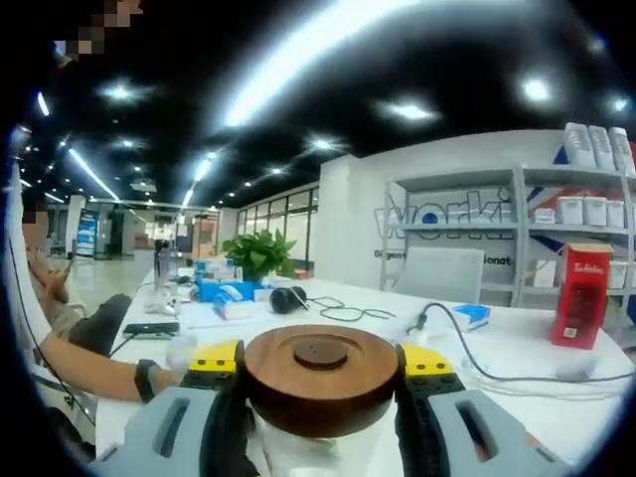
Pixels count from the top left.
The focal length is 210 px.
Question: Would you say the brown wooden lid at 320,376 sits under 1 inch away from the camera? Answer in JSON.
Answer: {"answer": false}

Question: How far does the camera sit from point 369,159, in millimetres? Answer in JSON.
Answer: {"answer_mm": 3293}

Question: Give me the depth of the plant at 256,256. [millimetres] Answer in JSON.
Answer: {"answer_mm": 843}

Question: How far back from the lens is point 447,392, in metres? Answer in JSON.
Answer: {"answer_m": 0.05}

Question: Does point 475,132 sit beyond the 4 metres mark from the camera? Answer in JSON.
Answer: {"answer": false}

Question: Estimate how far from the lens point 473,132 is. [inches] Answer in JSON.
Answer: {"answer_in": 81}

